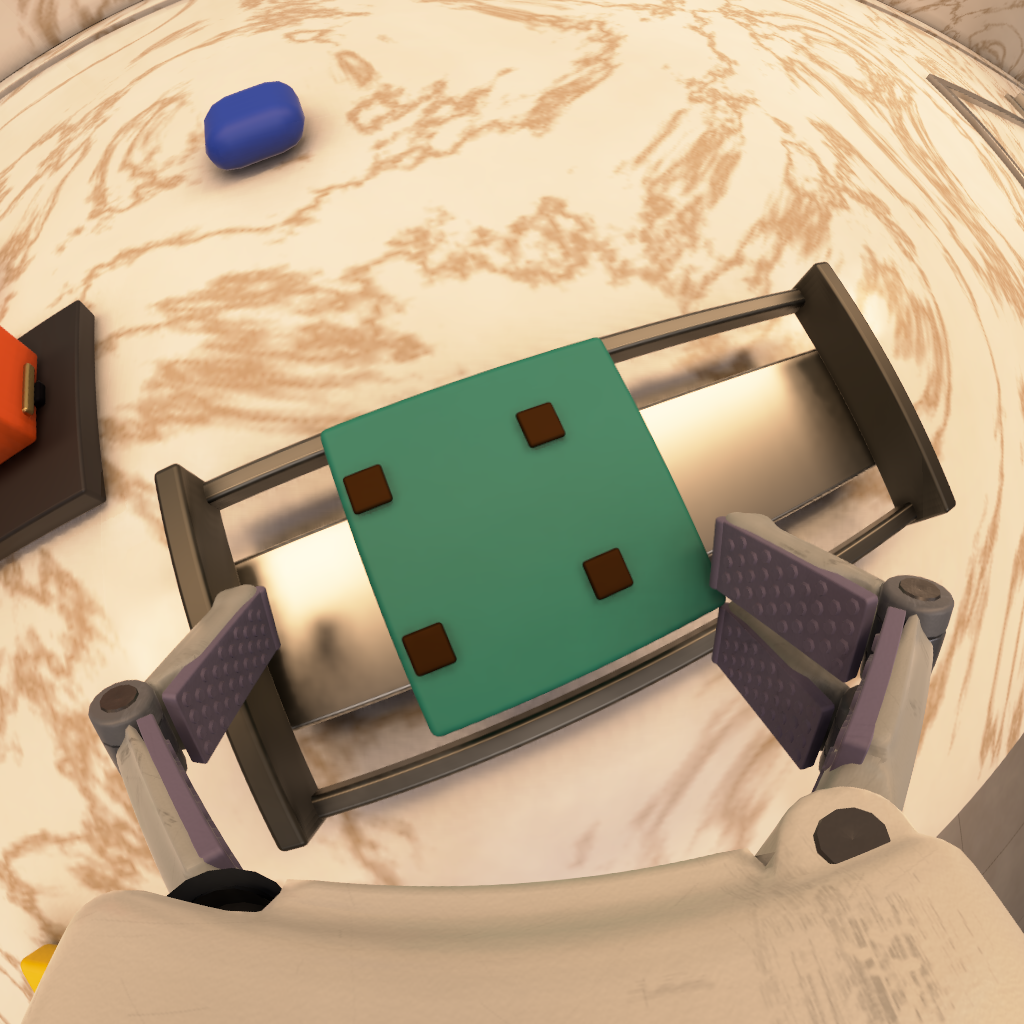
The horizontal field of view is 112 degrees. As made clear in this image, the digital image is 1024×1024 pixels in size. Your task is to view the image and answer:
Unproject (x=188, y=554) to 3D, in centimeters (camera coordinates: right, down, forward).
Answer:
(-9.2, 1.2, 12.9)

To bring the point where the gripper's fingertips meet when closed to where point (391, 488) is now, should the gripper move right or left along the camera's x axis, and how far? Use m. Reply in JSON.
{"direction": "left", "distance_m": 0.026}

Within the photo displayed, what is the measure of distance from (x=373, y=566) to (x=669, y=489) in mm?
75

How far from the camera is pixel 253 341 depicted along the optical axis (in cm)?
20.4

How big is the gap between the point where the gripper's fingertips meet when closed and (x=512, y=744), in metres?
0.05

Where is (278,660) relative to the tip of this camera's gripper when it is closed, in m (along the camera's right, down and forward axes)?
(-0.072, 0.024, 0.024)

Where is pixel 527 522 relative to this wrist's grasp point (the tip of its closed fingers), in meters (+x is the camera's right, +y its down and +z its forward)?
(0.007, -0.021, -0.005)

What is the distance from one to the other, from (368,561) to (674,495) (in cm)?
7.7

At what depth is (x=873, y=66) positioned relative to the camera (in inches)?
14.80

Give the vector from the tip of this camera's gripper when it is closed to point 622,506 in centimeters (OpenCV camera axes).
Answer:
(3.0, -2.5, -0.2)

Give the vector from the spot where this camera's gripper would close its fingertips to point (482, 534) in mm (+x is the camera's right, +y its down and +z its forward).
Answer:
(-4, -18, -7)

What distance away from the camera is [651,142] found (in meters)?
0.26

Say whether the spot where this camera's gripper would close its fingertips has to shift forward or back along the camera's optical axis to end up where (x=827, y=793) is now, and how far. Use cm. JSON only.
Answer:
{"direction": "back", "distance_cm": 8.9}

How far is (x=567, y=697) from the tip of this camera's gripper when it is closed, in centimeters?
4.4

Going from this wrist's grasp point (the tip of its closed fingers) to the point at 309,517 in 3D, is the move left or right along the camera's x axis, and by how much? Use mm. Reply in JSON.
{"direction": "left", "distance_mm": 74}

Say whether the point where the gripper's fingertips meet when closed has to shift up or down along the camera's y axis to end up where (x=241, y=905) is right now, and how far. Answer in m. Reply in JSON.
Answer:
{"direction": "down", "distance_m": 0.020}

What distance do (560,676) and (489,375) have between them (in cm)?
7.6

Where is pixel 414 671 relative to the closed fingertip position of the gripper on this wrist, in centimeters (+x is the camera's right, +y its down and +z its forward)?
(-1.9, 1.2, -1.6)

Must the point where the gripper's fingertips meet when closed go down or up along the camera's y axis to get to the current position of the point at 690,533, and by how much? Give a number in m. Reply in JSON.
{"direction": "up", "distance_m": 0.018}

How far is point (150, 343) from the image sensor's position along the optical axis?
0.20 metres
